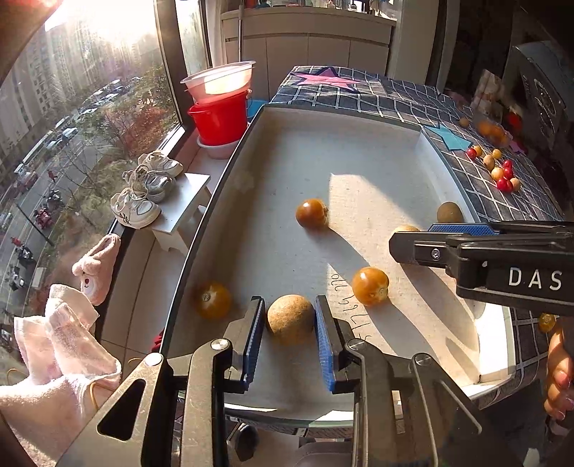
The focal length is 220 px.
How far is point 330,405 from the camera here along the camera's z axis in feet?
0.318

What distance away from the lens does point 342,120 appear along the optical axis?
236mm

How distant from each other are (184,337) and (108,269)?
66.6 centimetres

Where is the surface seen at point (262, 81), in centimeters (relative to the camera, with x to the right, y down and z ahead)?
(-20.1, -120.4, 129.7)

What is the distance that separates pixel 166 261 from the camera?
77.6 centimetres

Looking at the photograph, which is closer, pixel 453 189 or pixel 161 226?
pixel 453 189

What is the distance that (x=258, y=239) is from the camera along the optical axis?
0.158 metres

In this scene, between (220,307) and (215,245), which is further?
(215,245)

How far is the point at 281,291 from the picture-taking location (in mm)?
136

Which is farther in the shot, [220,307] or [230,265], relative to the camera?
[230,265]

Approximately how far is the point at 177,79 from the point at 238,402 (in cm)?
139.8

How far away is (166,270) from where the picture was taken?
2.483ft

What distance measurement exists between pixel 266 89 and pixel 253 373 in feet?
5.812

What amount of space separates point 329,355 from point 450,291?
0.404 feet

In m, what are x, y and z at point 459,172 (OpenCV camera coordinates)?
(0.235, -0.101, 0.228)

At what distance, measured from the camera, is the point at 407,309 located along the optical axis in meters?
0.128

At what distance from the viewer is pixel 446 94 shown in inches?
42.90

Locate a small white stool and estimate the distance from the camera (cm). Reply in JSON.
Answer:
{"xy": [183, 212], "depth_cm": 67.3}
